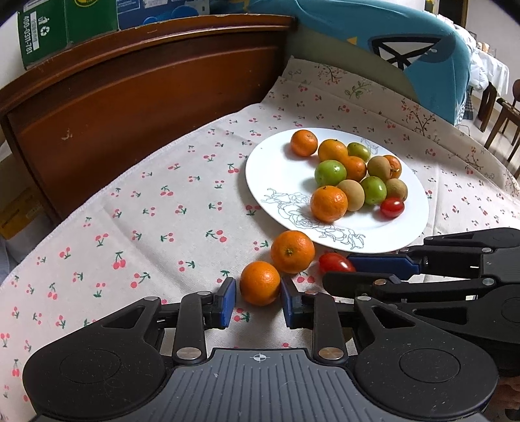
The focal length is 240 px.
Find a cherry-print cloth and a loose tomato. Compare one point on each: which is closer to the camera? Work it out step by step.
Cherry-print cloth: pixel (146, 227), depth ≈ 20.1 cm
Loose tomato: pixel (334, 262), depth ≈ 16.4 cm
Comparison: 16.4 < 20.1
Answer: loose tomato
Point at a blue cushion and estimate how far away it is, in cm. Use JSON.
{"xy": [406, 48], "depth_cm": 22.9}
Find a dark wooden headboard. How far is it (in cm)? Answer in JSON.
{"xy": [129, 97], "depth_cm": 23.5}
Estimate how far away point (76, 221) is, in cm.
19.9
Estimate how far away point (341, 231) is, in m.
0.194
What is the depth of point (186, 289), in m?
0.166
